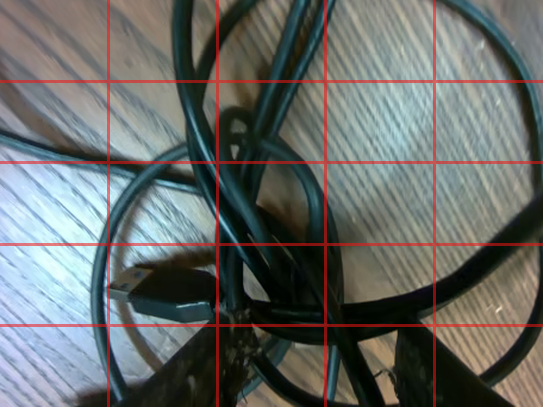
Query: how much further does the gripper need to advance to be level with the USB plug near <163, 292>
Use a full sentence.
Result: The approach-axis offset between the TCP and the USB plug near <163, 292> is 29 mm.
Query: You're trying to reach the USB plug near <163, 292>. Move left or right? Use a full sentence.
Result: The lateral correction needed for the USB plug near <163, 292> is to the left.
